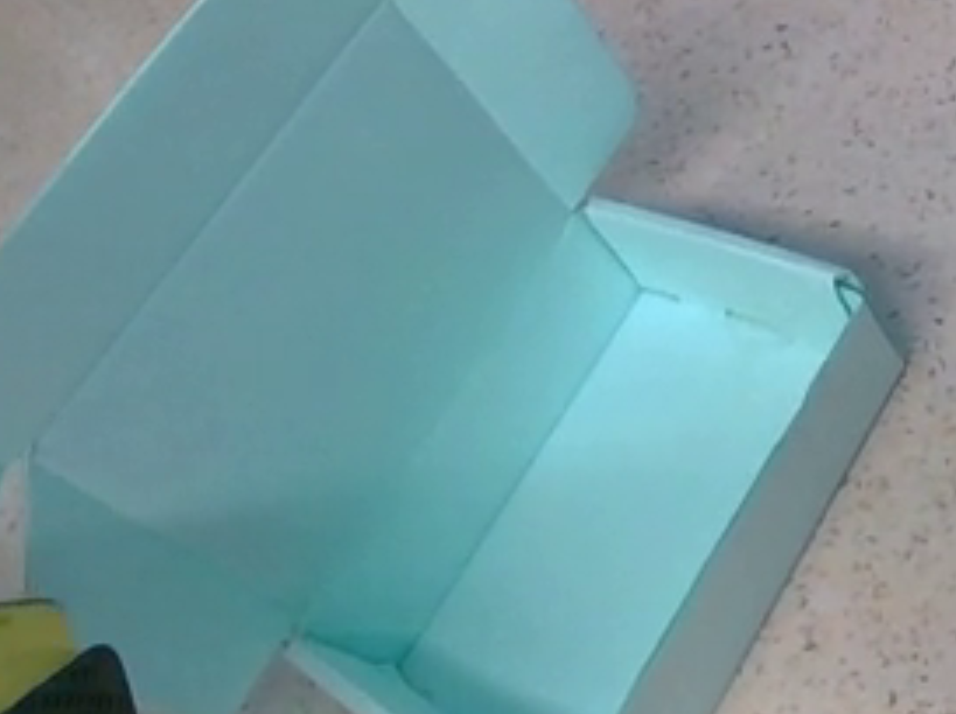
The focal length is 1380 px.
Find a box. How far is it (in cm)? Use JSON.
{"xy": [625, 526], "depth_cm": 39.1}
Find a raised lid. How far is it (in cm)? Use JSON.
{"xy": [239, 302], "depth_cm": 32.2}
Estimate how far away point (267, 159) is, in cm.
32.0
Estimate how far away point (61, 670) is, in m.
0.08
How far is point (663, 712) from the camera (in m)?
0.33
